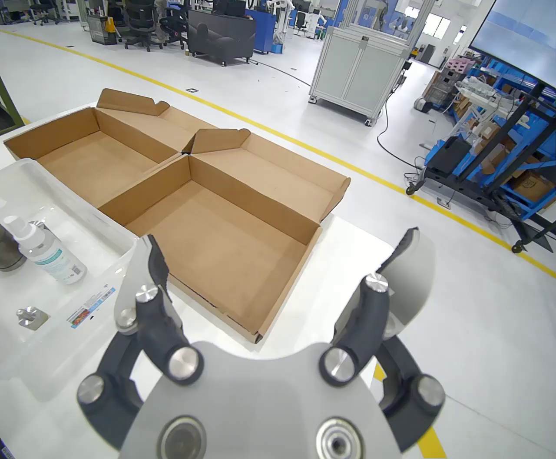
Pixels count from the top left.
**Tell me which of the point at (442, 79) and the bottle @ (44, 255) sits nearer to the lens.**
The bottle @ (44, 255) is the nearer one.

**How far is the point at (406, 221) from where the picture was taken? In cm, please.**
The depth is 139.1 centimetres.

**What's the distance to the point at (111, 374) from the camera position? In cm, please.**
6.6 centimetres.

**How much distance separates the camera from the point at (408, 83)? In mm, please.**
Approximately 4332 millimetres.

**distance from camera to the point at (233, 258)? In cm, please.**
37.6 centimetres, roughly.

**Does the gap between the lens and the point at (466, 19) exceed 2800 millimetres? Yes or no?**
Yes

